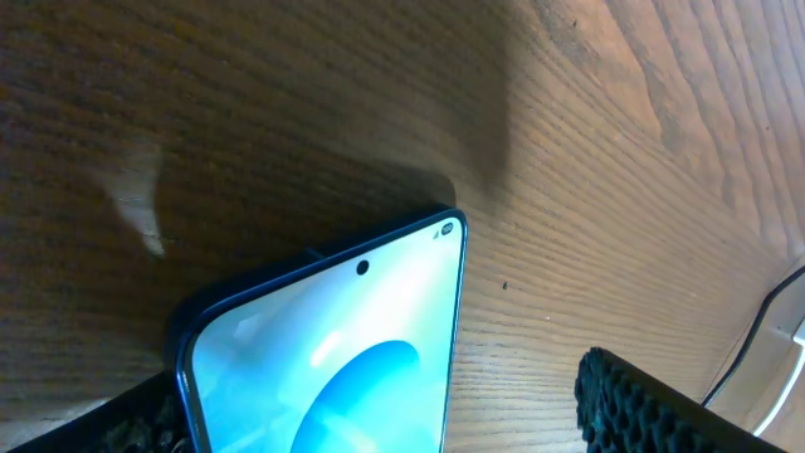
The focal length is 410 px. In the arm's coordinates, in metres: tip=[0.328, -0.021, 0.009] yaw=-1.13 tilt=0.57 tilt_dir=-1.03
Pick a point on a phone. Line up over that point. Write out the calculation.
Phone: pixel (308, 352)
Where the gripper would land: (382, 349)
Gap right in the image ≈ -0.020 m
Gap up in the image ≈ 0.009 m
Image right, in the arm's axes = (cos(yaw), sin(yaw)) = (cos(-1.13), sin(-1.13)) = (0.427, -0.904)
Image up, in the arm's axes = (-sin(yaw), cos(yaw)) = (0.904, 0.427)
Move = gap right × image right + gap up × image up = -0.020 × (0.427, -0.904) + 0.009 × (0.904, 0.427) = (0.000, 0.022) m
Target = tip + move = (0.328, -0.021) + (0.000, 0.022) = (0.328, 0.001) m
Distance to move = √(0.000² + 0.022²) = 0.022 m
Lined up already (within 0.02 m)? 0.022 ≥ 0.02, so no
